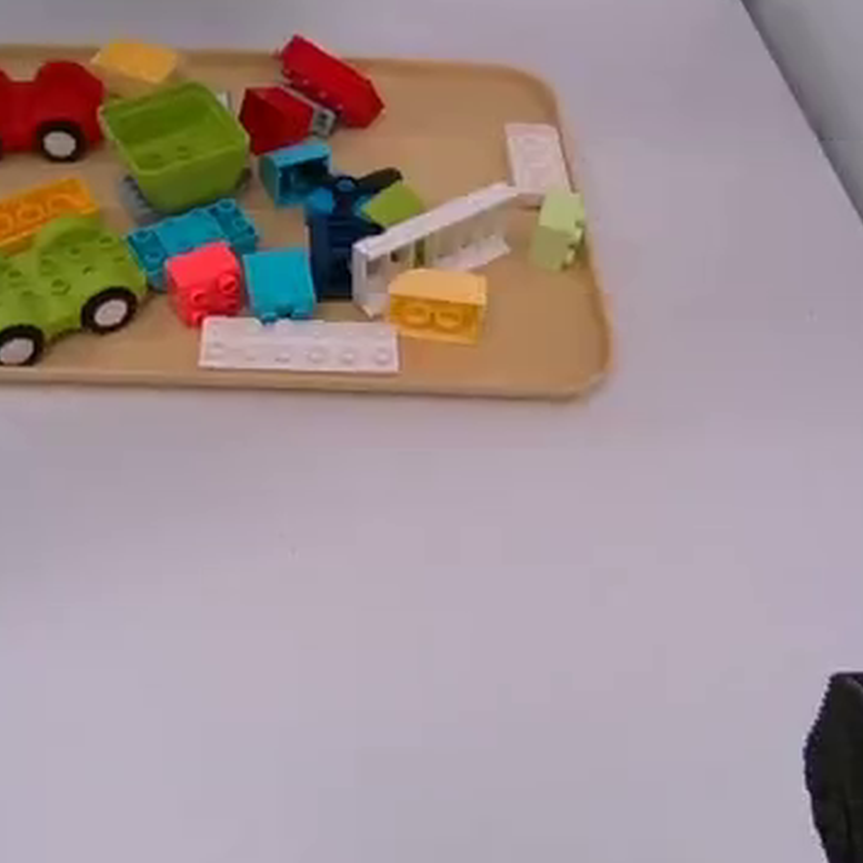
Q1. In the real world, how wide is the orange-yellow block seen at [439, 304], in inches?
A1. About 1.9in, judging by the image.

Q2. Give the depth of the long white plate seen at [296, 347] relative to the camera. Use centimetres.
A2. Close to 46.3cm.

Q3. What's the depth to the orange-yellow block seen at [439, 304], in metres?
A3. 0.471m from the camera.

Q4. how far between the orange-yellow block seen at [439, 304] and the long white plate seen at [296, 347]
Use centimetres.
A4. Roughly 7.4cm.

